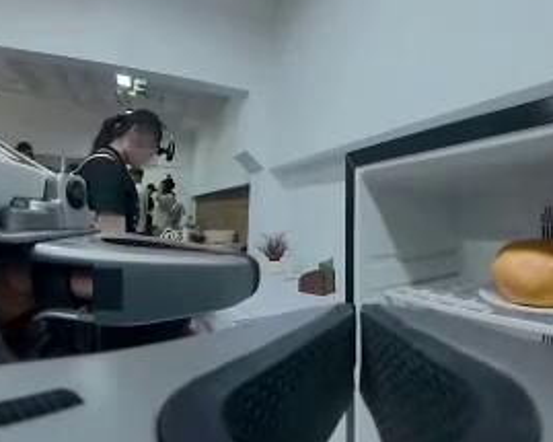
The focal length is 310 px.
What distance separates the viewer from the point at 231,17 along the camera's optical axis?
2276mm

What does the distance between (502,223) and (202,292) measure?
43.1 centimetres

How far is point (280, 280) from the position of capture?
179.1cm

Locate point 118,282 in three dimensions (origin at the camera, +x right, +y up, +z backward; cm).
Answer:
(-6.1, -2.5, -12.1)

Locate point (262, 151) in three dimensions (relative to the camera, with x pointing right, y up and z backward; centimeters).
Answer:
(-12.3, 54.1, -241.8)

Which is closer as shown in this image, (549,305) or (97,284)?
(97,284)

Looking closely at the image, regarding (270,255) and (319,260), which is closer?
(319,260)

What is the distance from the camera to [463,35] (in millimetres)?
781

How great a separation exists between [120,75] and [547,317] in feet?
9.09

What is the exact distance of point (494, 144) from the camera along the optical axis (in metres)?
0.20

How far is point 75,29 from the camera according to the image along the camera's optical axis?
190.1cm

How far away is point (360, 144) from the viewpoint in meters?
1.34

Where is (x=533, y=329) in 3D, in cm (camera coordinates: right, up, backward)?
(20.1, -10.0, -19.9)

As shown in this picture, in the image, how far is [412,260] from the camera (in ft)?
1.32

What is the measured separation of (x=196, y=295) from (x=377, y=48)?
1.42 m

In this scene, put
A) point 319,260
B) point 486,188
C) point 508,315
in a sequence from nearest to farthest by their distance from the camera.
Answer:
point 508,315
point 486,188
point 319,260

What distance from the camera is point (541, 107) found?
15.7 centimetres

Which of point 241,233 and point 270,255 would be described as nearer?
point 270,255

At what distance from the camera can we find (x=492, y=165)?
258mm

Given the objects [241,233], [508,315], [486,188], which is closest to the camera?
[508,315]

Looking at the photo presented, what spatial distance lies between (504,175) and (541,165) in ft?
0.20

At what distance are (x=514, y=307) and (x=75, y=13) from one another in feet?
9.39

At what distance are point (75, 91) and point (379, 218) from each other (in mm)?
6673
